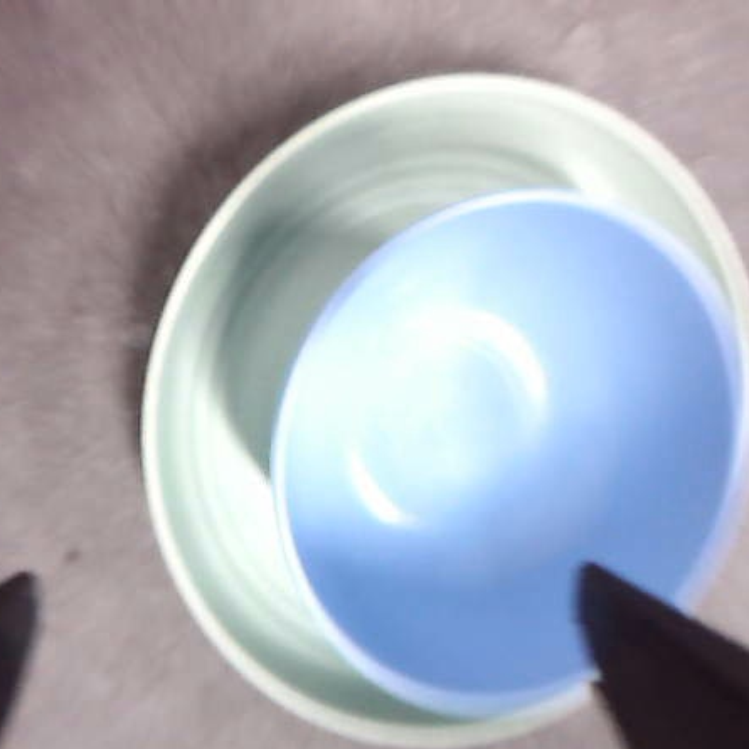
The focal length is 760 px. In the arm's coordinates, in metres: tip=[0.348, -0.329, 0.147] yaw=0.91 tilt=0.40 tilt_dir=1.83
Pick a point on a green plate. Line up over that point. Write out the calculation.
Green plate: pixel (416, 147)
Going straight down, the gripper lands at: (226, 488)
Gap right in the image ~ 0.058 m
Gap up in the image ~ 0.102 m
Image right, in the arm's axes = (cos(yaw), sin(yaw)) = (cos(0.91), sin(0.91)) = (0.614, 0.790)
Image up, in the arm's axes = (-sin(yaw), cos(yaw)) = (-0.790, 0.614)
Move = gap right * image right + gap up * image up = 0.058 * (0.614, 0.790) + 0.102 * (-0.790, 0.614) = (-0.045, 0.108) m
New position = tip + move = (0.348, -0.329) + (-0.045, 0.108) = (0.303, -0.221) m
Length of the move = sqrt((-0.045)**2 + 0.108**2) = 0.117 m
Already lined up (within 0.02 m)? 0.117 >= 0.02, so no
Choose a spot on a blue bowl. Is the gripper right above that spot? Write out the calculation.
Blue bowl: pixel (512, 404)
Going straight down, the gripper lands at: (226, 488)
Gap right in the image ~ 0.097 m
Gap up in the image ~ 0.023 m
Image right, in the arm's axes = (cos(yaw), sin(yaw)) = (cos(0.91), sin(0.91)) = (0.614, 0.790)
Image up, in the arm's axes = (-sin(yaw), cos(yaw)) = (-0.790, 0.614)
Move = gap right * image right + gap up * image up = 0.097 * (0.614, 0.790) + 0.023 * (-0.790, 0.614) = (0.041, 0.091) m
New position = tip + move = (0.348, -0.329) + (0.041, 0.091) = (0.389, -0.238) m
Length of the move = sqrt(0.041**2 + 0.091**2) = 0.100 m
Lined up (within 0.02 m)? 0.100 >= 0.02, so no
